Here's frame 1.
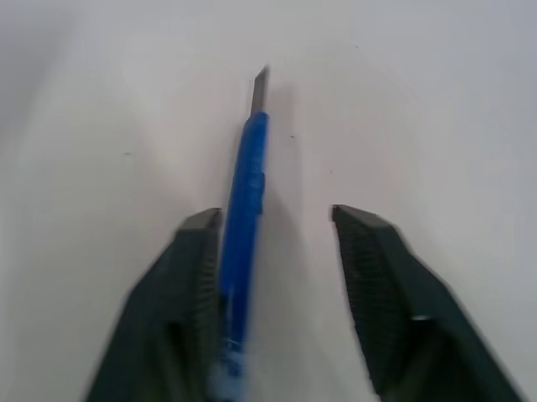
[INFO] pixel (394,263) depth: 69 millimetres
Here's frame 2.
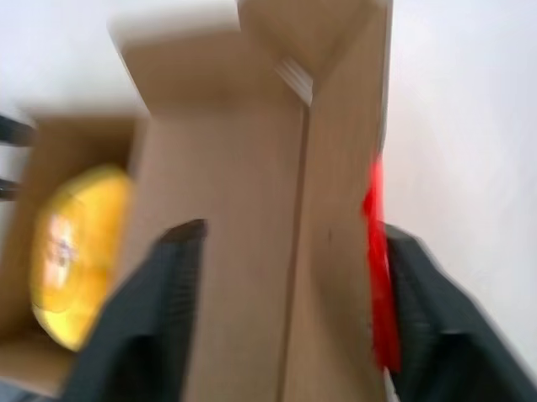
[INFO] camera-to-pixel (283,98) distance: 175 millimetres
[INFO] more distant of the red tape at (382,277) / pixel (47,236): Pixel (47,236)
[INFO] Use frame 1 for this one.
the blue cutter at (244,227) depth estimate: 102 millimetres
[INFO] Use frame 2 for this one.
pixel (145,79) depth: 173 millimetres
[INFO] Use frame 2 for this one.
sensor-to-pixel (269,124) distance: 177 millimetres
